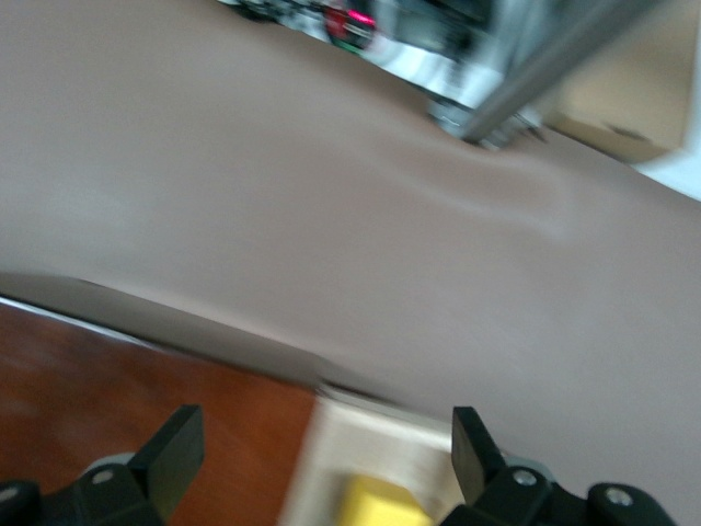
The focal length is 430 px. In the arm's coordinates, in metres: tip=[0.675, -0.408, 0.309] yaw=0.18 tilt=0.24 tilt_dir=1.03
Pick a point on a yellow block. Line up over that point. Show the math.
Yellow block: pixel (378, 505)
Spot straight below the gripper: (311, 381)
Offset right in the picture ≈ 0.056 m
Offset up in the picture ≈ -0.113 m
Picture right, in the arm's axes = (cos(yaw), sin(yaw)) = (cos(0.18), sin(0.18)) = (0.984, 0.179)
Picture up, in the arm's axes = (-sin(yaw), cos(yaw)) = (-0.179, 0.984)
Move = offset right * picture right + offset up * picture up = 0.056 * (0.984, 0.179) + (-0.113) * (-0.179, 0.984) = (0.075, -0.101) m
Goal = tip + move = (0.675, -0.408) + (0.075, -0.101) = (0.750, -0.509) m
Distance to move = sqrt(0.075^2 + (-0.101)^2) = 0.126 m
Lined up before the move (within 0.02 m)? 0.126 >= 0.02, so no
